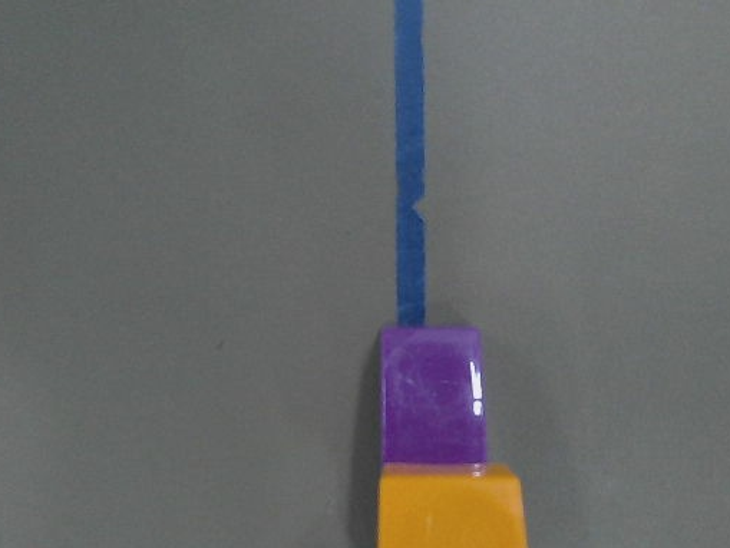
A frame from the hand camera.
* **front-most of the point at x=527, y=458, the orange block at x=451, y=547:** the orange block at x=451, y=547
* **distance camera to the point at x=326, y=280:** 9.0 in
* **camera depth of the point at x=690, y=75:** 8.8 in
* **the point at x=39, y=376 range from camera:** 9.1 in
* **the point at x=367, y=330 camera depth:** 8.9 in
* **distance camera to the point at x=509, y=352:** 8.9 in
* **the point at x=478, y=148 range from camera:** 8.9 in
